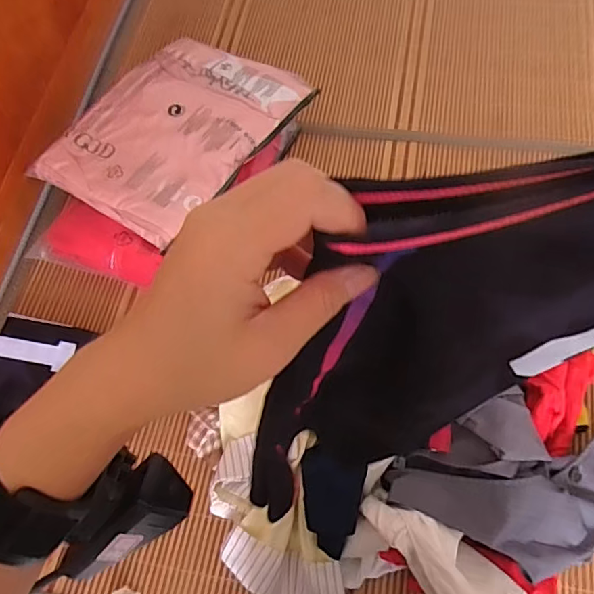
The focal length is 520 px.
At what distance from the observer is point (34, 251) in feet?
2.841

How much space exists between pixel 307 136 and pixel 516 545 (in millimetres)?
764

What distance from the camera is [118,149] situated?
85.7 centimetres

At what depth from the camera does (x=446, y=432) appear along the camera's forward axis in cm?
64.0

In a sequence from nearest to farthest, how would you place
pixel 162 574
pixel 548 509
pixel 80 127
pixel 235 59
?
1. pixel 548 509
2. pixel 162 574
3. pixel 80 127
4. pixel 235 59

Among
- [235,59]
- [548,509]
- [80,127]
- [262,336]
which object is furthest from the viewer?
[235,59]

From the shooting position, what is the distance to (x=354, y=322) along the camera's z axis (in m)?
0.249

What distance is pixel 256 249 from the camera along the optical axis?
0.181 metres

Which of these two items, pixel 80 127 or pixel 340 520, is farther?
pixel 80 127

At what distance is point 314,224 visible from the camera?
0.178m

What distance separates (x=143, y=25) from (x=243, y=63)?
0.326m

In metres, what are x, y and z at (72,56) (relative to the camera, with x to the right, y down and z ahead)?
(-0.426, -0.455, 0.986)

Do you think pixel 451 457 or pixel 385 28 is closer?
pixel 451 457

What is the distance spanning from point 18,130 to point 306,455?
0.708 metres

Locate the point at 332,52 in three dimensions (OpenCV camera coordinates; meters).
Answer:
(0.076, -0.520, 1.107)

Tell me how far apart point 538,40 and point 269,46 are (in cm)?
57.0

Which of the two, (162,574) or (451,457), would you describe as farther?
(162,574)

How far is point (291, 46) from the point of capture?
1107mm

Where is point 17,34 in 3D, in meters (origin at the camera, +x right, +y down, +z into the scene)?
(-0.454, -0.426, 0.844)

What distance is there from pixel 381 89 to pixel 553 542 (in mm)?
853

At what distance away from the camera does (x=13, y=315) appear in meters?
0.874

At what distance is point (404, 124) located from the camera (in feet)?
3.353

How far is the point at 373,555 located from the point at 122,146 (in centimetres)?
73.2
